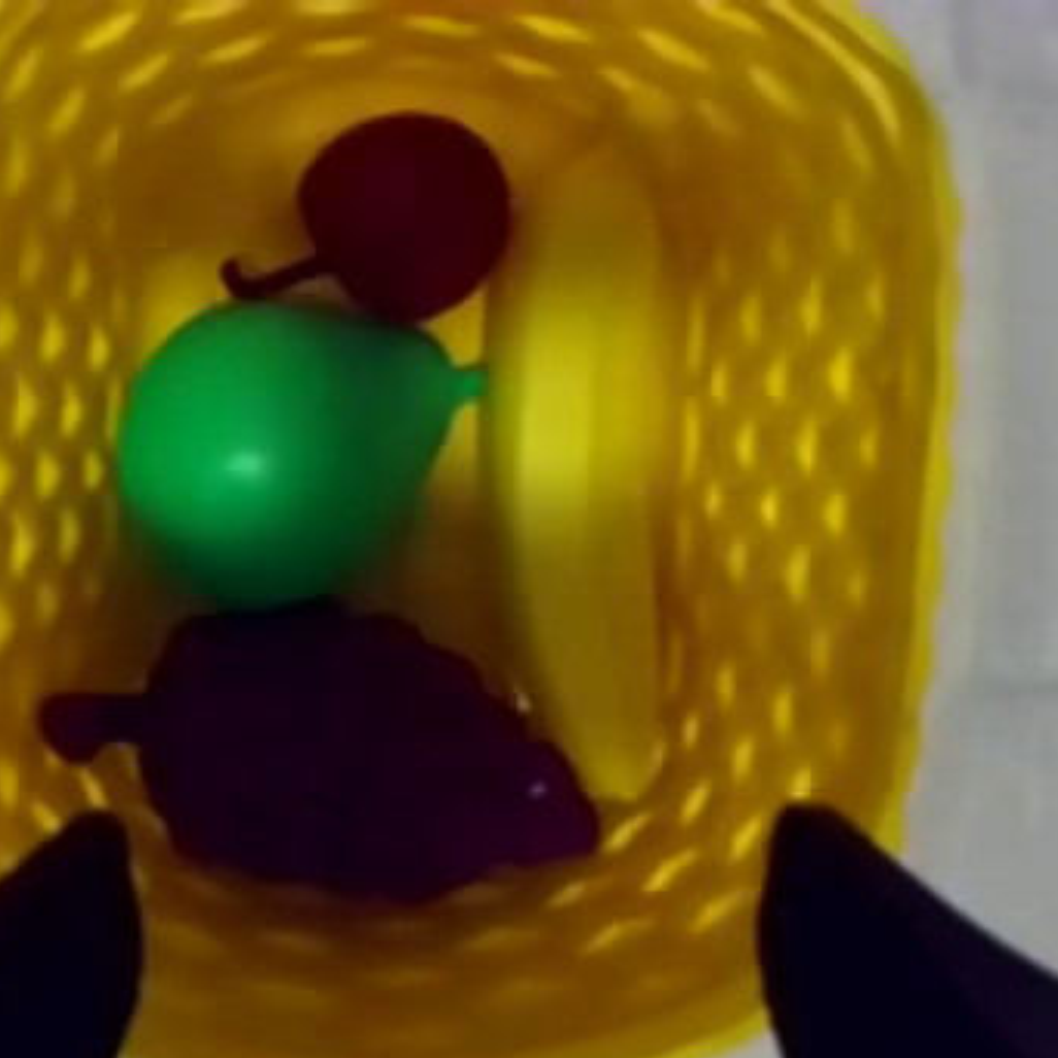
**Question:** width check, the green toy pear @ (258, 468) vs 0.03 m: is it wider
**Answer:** Yes

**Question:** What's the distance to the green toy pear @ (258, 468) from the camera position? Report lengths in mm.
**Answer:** 224

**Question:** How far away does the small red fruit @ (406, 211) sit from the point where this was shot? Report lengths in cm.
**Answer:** 23.7

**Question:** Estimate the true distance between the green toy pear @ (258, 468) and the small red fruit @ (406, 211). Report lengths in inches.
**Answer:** 2.4

